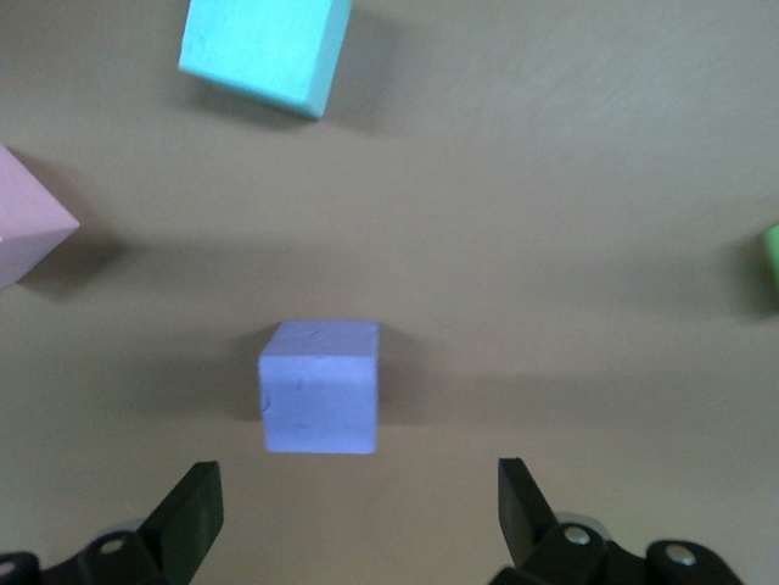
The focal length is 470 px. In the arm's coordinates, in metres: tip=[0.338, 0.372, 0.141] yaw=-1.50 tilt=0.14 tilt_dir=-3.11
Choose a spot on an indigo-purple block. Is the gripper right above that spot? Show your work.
Indigo-purple block: at (318, 365)
Going straight down, the gripper lands at: (369, 378)
Offset right in the image ~ -0.026 m
Offset up in the image ~ 0.007 m
Image right, in the arm's axes = (cos(yaw), sin(yaw)) = (cos(-1.50), sin(-1.50)) = (0.071, -0.997)
Image up, in the arm's axes = (-sin(yaw), cos(yaw)) = (0.997, 0.071)
Move = offset right * image right + offset up * image up = -0.026 * (0.071, -0.997) + 0.007 * (0.997, 0.071) = (0.005, 0.026) m
Target = tip + move = (0.338, 0.372) + (0.005, 0.026) = (0.343, 0.398) m
Distance to move = sqrt(0.005**2 + 0.026**2) = 0.026 m
Lined up (within 0.02 m)? 0.026 >= 0.02, so no
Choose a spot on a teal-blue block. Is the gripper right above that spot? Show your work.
Teal-blue block: at (269, 49)
Going straight down, the gripper lands at: (369, 378)
Offset right in the image ~ -0.038 m
Offset up in the image ~ 0.150 m
Image right, in the arm's axes = (cos(yaw), sin(yaw)) = (cos(-1.50), sin(-1.50)) = (0.071, -0.997)
Image up, in the arm's axes = (-sin(yaw), cos(yaw)) = (0.997, 0.071)
Move = offset right * image right + offset up * image up = -0.038 * (0.071, -0.997) + 0.150 * (0.997, 0.071) = (0.147, 0.049) m
Target = tip + move = (0.338, 0.372) + (0.147, 0.049) = (0.485, 0.421) m
Distance to move = sqrt(0.147**2 + 0.049**2) = 0.155 m
Lined up (within 0.02 m)? 0.155 >= 0.02, so no
